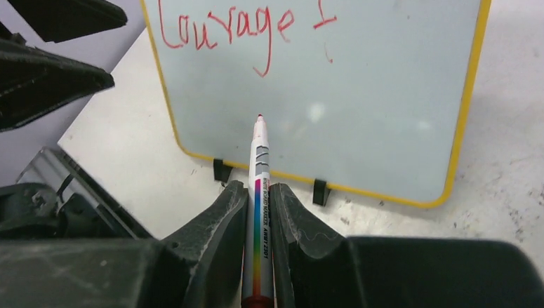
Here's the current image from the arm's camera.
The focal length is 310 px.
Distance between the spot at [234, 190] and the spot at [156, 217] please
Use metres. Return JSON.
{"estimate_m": 0.369}

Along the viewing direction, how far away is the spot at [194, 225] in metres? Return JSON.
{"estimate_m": 0.089}

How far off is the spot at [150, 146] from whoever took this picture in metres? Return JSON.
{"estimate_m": 0.514}

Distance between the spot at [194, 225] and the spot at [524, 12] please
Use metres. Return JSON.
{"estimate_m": 0.470}

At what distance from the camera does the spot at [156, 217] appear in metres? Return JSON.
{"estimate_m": 0.449}

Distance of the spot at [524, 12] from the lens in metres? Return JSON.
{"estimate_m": 0.368}

